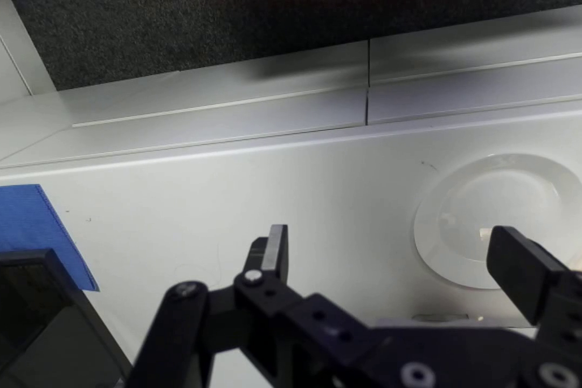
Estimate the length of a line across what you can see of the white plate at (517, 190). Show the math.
Actual span ≈ 18.6 cm
Opposite edges: (426, 263), (566, 168)
Apparent span = √((566 - 426)² + (263 - 168)²) = 169 px
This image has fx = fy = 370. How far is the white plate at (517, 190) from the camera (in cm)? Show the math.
Depth = focal length × actual span / apparent span = 370 × 18.6 / 169 = 40.7 cm
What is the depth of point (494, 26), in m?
0.911
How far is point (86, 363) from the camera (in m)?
0.618
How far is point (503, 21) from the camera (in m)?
0.938
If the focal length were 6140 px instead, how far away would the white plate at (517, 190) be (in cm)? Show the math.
Depth = focal length × actual span / apparent span = 6140 × 18.6 / 169 = 675.8 cm
